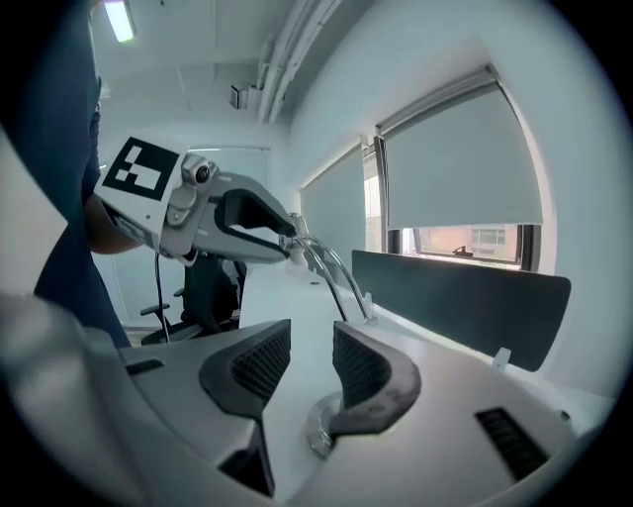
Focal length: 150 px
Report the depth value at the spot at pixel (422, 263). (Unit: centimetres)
about 42.6 centimetres

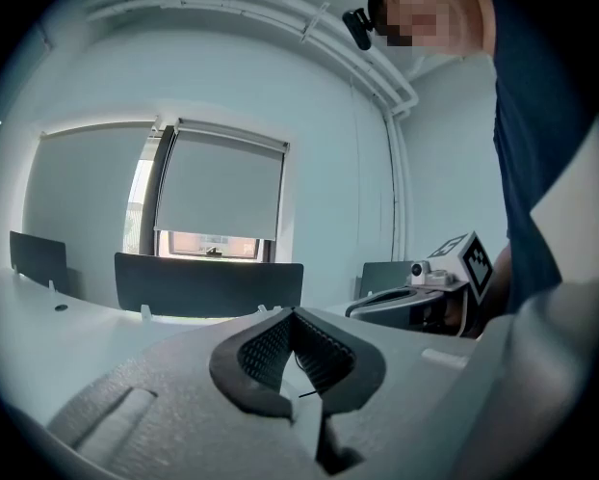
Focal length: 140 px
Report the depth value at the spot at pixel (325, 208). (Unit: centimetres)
about 87.3 centimetres

